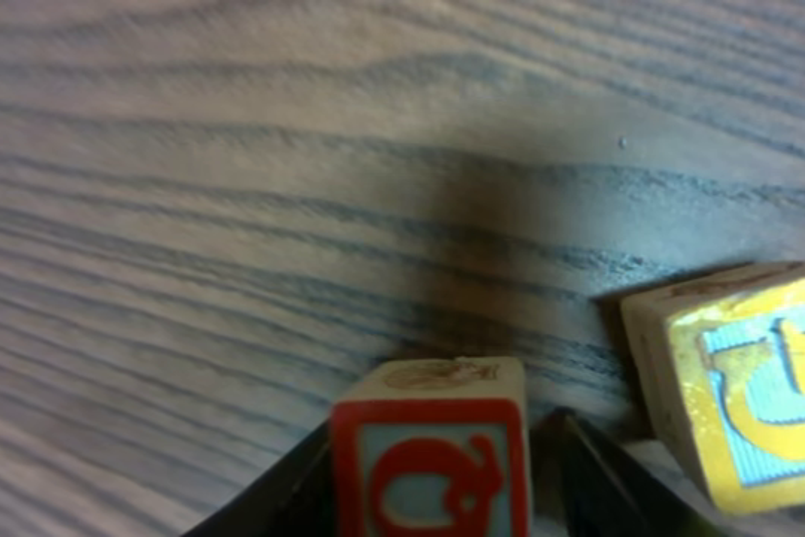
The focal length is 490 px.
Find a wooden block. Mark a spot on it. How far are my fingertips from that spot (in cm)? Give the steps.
Where the fingertips would meet: at (453, 444), depth ≈ 9.5 cm
Wooden block: at (427, 422), depth ≈ 7.1 cm
Ahead = object depth - fingertip depth = 7.1 - 9.5 = -2.4 cm
Right of the fingertips ≈ -0.4 cm
Down from the fingertips ≈ -1.2 cm
Distance = √(ahead² + right² + down²) = √((-2.4)² + (-0.4)² + (-1.2)²) = 2.7 cm
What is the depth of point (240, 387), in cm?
10.7
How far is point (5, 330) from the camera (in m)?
0.116
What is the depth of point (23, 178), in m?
0.115
